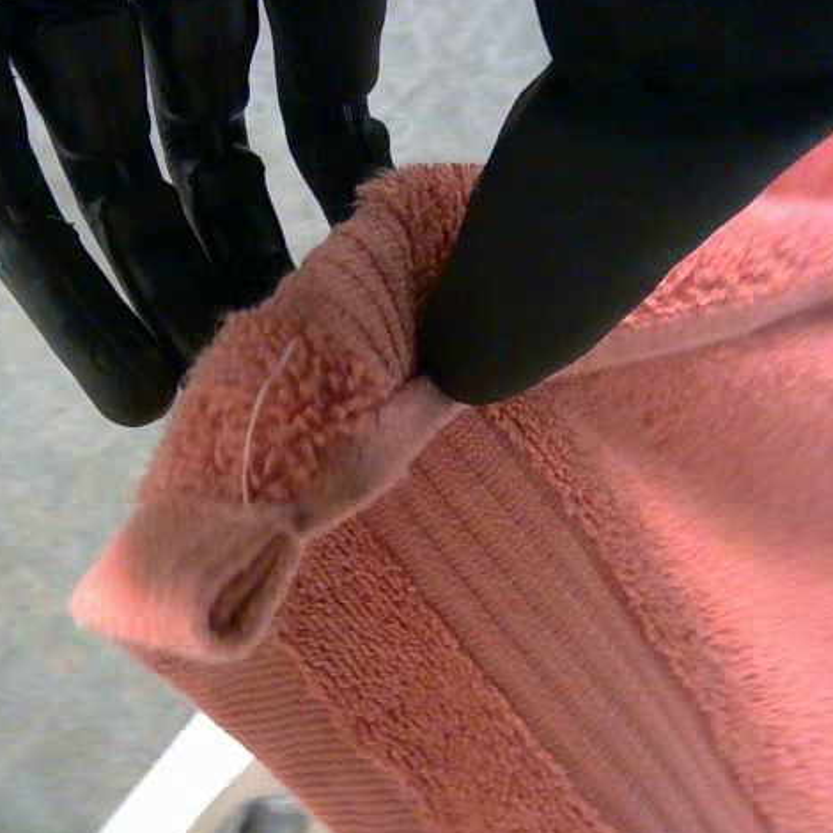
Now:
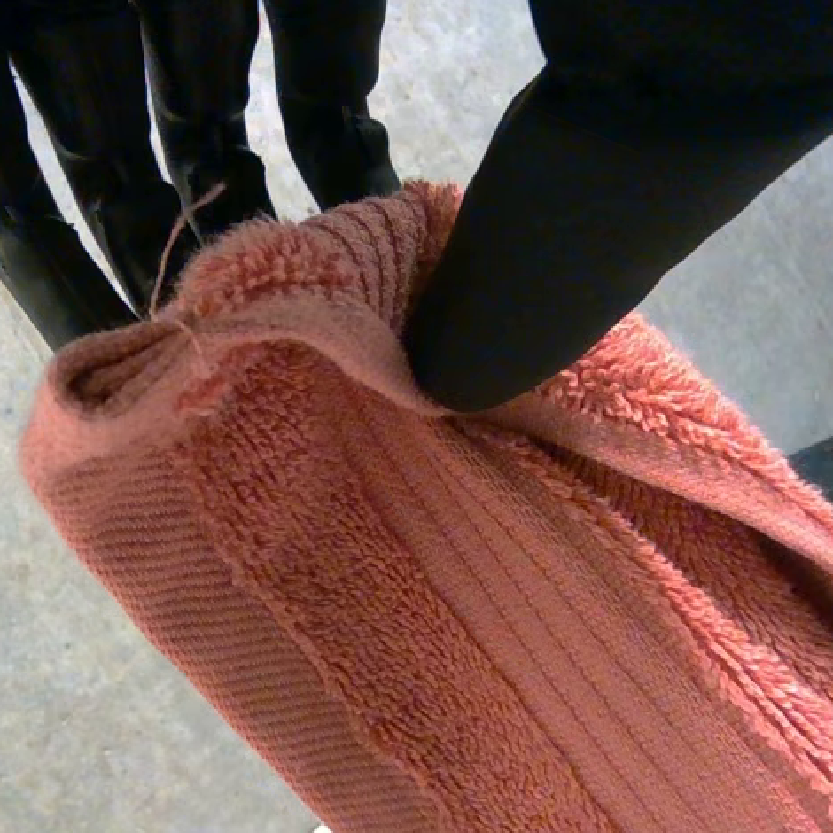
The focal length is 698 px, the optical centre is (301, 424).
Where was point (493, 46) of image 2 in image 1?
out of view
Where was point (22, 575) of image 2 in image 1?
out of view
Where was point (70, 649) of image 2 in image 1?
[61, 413]
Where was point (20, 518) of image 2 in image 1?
out of view
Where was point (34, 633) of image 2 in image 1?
[19, 403]
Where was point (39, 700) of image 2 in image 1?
[43, 467]
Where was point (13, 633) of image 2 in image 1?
out of view
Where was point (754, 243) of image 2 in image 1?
out of view
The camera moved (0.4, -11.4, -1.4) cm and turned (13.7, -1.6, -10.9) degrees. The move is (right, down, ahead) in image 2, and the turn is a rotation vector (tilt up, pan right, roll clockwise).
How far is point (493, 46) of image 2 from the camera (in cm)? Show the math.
Match in image 1: out of view, so can't triangulate
Depth by eye ≈ 101.0 cm
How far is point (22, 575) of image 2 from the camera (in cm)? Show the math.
Match in image 1: out of view, so can't triangulate
Depth by eye ≈ 67.8 cm
